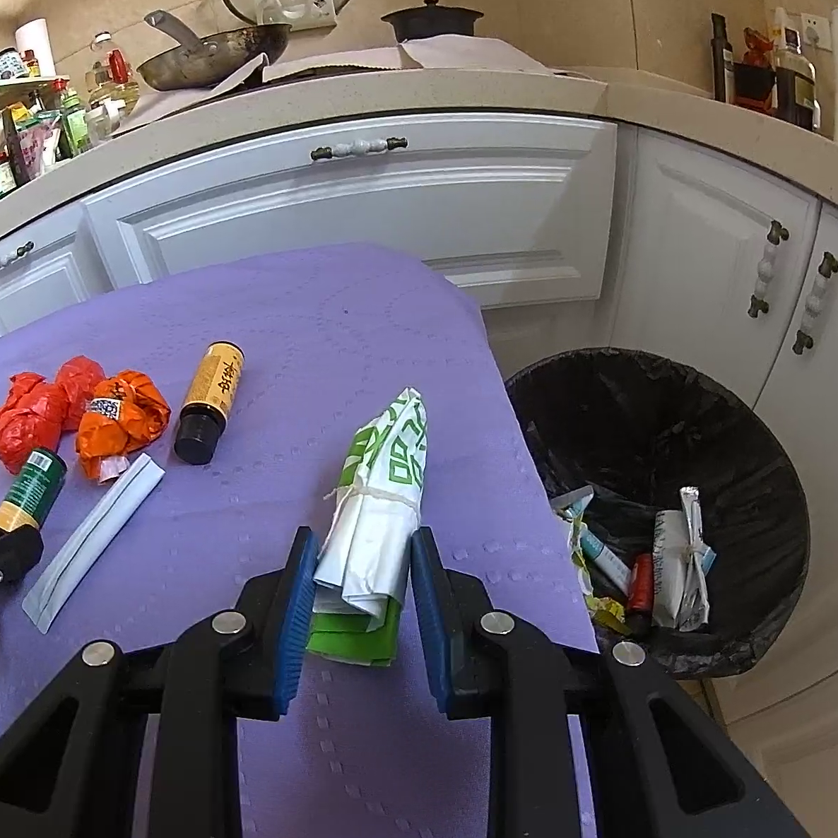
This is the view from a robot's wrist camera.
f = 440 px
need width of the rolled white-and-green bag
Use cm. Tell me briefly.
About 2.2 cm.
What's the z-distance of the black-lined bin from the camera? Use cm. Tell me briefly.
Estimated at 32.3 cm.
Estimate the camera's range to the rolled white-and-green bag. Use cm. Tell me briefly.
Looks like 12.4 cm.
